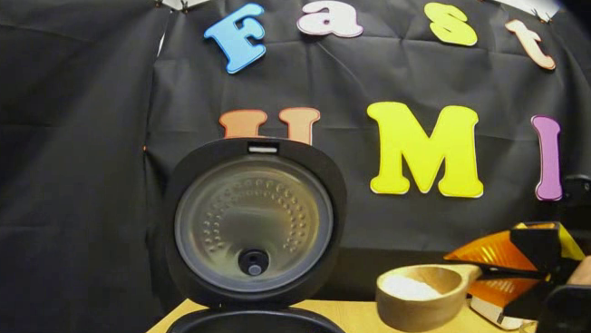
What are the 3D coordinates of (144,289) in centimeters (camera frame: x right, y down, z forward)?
(-50.5, 46.8, 79.8)

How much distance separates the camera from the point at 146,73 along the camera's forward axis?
88.0cm

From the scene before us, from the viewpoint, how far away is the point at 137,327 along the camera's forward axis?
0.745 m

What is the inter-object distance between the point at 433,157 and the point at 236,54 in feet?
2.200

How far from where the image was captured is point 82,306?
1.961ft

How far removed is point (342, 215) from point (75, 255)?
0.767 m

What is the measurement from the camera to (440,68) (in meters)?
0.734

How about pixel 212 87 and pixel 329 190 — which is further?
pixel 212 87

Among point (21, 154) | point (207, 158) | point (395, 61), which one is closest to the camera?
point (207, 158)

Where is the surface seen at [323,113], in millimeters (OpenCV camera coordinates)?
(79, -163, 779)

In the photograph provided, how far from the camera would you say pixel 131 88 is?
82.8cm

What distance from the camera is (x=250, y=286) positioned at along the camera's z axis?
1.108ft

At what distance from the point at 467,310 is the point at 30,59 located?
4.421 feet

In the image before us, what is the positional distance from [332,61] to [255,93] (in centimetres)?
25.4

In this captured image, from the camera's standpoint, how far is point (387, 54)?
2.525 feet

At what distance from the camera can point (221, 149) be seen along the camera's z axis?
0.297 m

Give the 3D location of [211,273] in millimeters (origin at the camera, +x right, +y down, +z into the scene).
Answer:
(-103, 153, 330)

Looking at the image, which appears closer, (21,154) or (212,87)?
(21,154)

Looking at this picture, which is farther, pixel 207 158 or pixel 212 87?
pixel 212 87

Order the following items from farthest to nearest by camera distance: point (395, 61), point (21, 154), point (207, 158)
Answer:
point (395, 61)
point (21, 154)
point (207, 158)

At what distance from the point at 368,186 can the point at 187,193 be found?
522mm

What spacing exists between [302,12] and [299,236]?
0.856 m

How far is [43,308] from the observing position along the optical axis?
1.601ft
